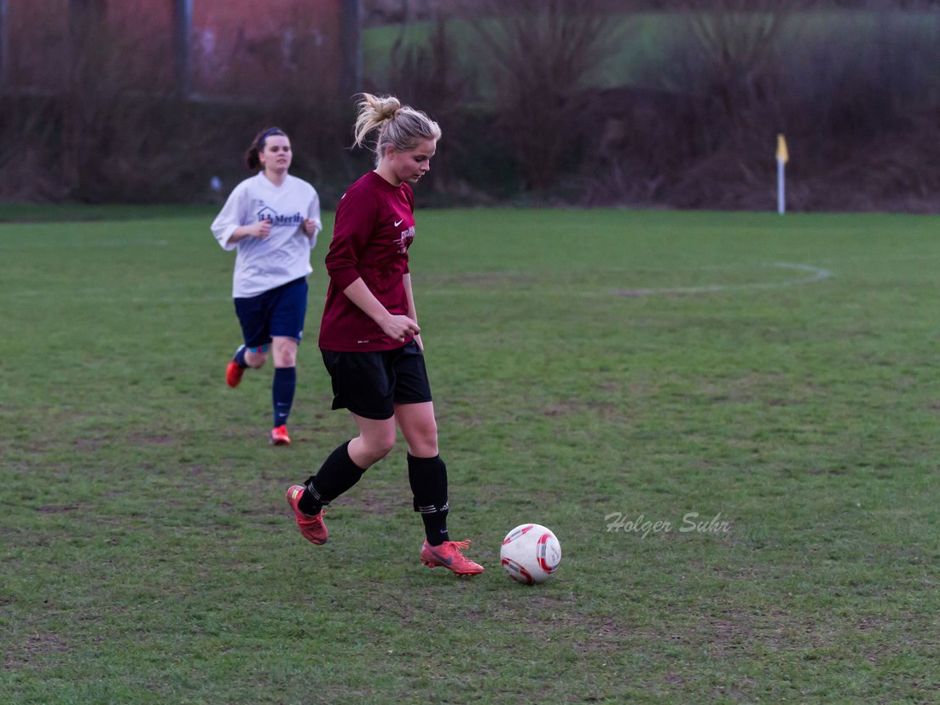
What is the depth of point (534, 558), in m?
9.484
